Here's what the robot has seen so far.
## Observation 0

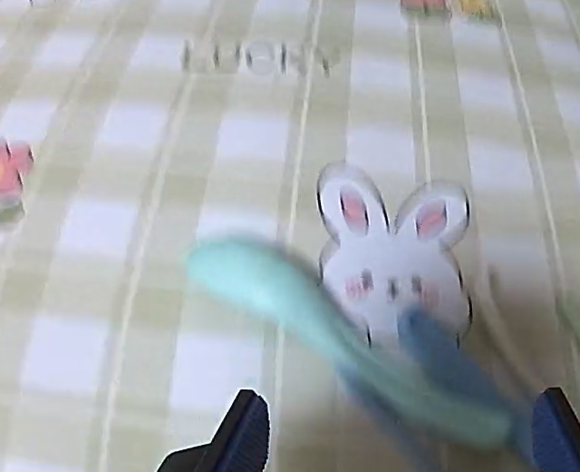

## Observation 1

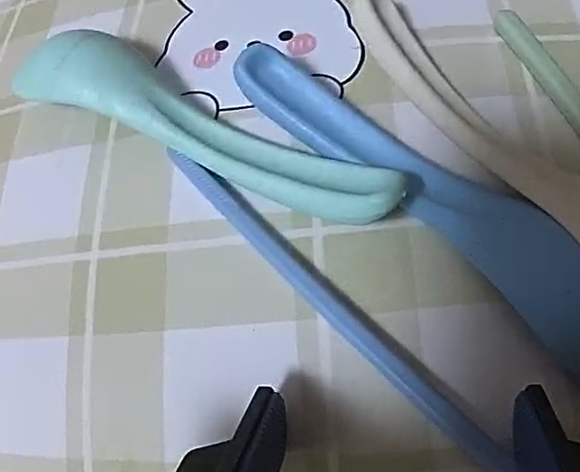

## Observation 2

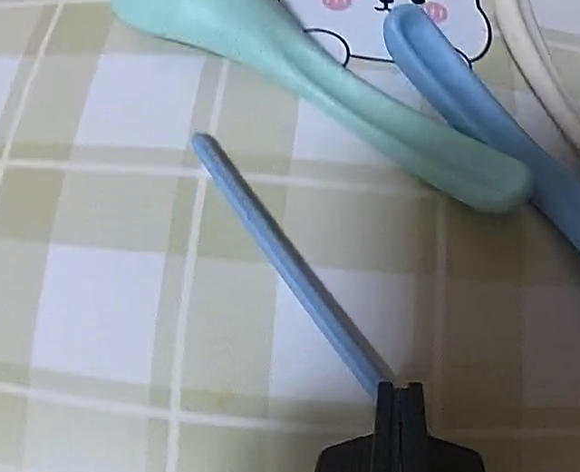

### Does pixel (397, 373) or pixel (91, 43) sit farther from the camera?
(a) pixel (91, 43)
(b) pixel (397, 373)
(a) pixel (91, 43)

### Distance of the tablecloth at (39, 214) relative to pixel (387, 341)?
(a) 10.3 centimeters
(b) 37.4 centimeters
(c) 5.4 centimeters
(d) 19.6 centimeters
(a) 10.3 centimeters

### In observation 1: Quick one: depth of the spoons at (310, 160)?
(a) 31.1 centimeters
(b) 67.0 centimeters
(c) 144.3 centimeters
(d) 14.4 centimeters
(d) 14.4 centimeters

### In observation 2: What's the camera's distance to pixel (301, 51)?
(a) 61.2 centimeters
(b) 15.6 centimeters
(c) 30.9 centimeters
(b) 15.6 centimeters

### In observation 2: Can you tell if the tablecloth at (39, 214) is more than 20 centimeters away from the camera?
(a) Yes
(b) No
(b) No

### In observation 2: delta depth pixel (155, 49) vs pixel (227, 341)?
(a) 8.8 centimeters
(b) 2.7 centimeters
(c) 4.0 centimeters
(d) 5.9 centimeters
(b) 2.7 centimeters

